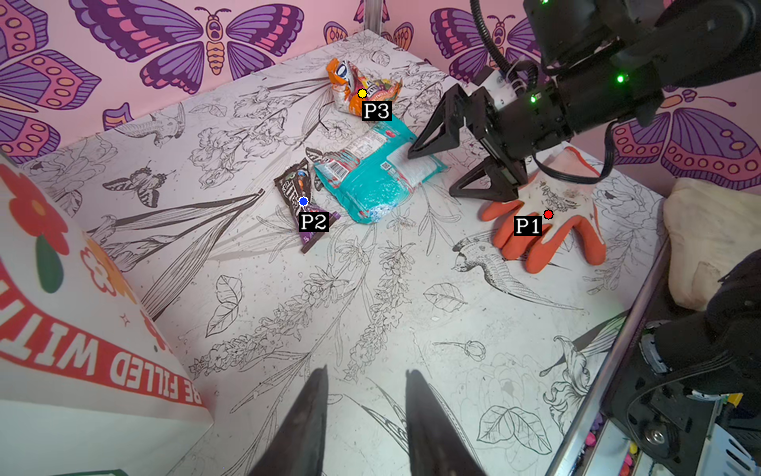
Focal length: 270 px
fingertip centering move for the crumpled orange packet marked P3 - 7 mm to the left; 82 mm up
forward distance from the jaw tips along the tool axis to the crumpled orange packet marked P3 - 438 mm
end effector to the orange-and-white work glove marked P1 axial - 267 mm
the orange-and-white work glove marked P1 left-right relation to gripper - right
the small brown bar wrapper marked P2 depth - 338 mm
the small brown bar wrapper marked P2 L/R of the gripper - left
